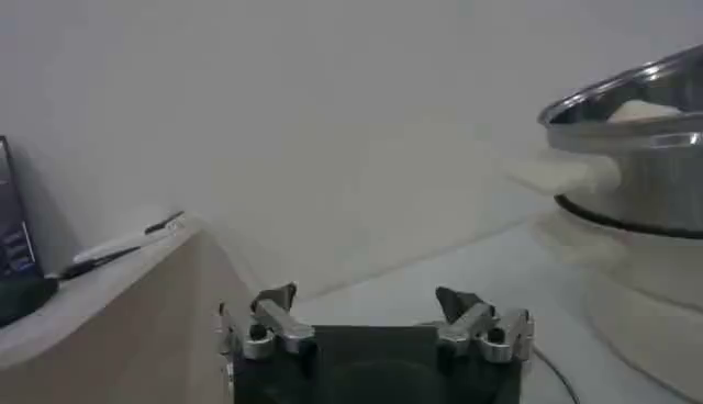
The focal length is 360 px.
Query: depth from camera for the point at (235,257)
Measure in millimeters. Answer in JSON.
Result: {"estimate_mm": 640}
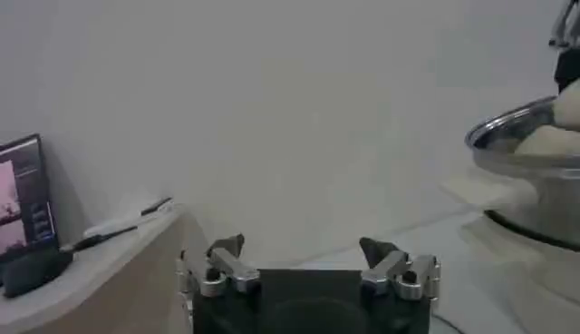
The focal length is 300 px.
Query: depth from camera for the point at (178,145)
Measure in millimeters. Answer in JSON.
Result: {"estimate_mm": 613}
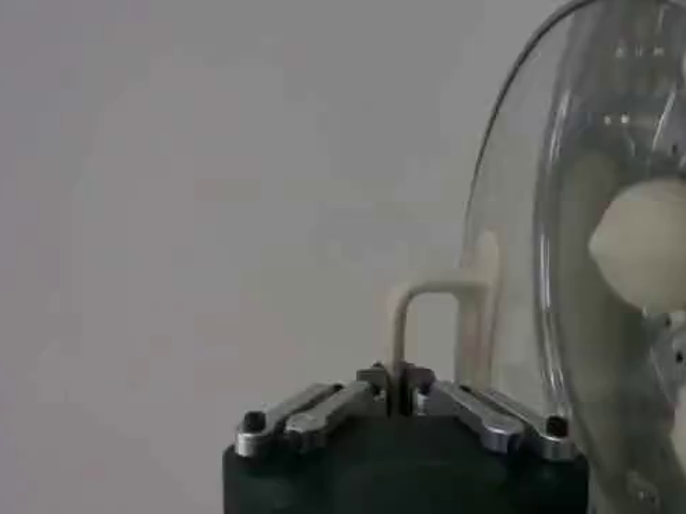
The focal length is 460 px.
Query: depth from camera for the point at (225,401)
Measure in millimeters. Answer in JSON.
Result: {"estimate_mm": 569}
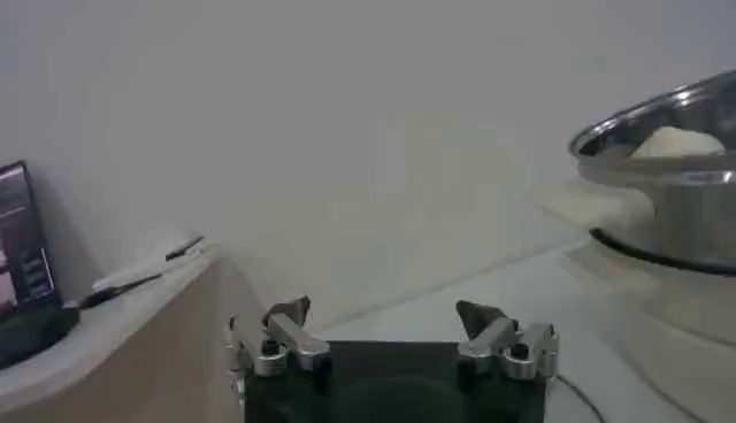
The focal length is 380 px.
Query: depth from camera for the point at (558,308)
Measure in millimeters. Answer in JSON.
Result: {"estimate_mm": 483}
